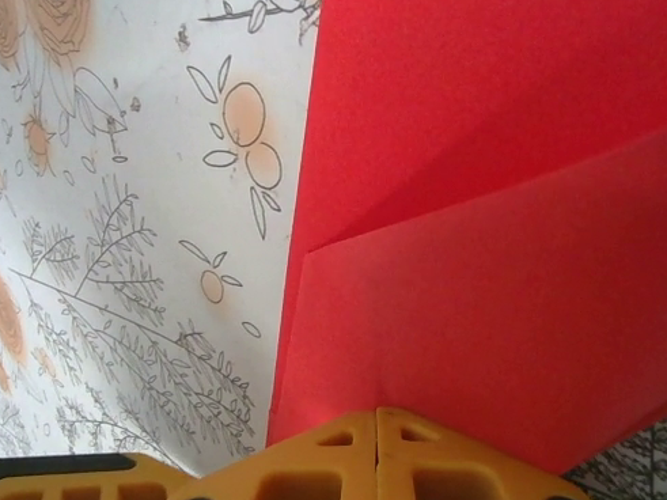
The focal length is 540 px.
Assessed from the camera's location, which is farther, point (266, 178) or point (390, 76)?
point (266, 178)

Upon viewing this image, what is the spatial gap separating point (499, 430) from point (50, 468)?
0.102m

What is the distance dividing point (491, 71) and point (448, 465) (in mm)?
52

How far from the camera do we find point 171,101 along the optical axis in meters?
0.115

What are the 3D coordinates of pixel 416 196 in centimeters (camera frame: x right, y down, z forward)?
(1.2, -0.8, 7.6)

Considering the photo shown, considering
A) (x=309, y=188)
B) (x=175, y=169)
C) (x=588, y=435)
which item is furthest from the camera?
(x=175, y=169)

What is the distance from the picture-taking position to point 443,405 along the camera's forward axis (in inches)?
3.22

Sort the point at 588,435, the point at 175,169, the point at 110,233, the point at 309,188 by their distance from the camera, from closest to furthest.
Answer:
the point at 588,435 < the point at 309,188 < the point at 175,169 < the point at 110,233

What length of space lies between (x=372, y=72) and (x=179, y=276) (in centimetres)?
7.8

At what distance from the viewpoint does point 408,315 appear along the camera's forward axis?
8.1 centimetres

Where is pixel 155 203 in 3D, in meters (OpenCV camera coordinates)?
(-0.042, -0.011, 0.131)

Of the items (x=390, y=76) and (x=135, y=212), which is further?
(x=135, y=212)

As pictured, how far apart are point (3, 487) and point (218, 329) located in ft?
0.173

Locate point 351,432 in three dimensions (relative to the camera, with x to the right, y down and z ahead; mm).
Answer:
(3, 28, 83)

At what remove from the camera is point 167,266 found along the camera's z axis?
0.136 metres

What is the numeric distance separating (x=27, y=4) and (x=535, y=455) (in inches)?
6.53

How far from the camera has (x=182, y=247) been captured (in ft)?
0.421

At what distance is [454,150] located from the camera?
0.070 m

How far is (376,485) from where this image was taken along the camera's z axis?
67 mm

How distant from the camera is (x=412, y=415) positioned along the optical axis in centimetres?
8.7

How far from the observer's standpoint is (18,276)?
0.224 metres

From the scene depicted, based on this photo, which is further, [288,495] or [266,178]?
[266,178]

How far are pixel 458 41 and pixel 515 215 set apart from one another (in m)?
0.023
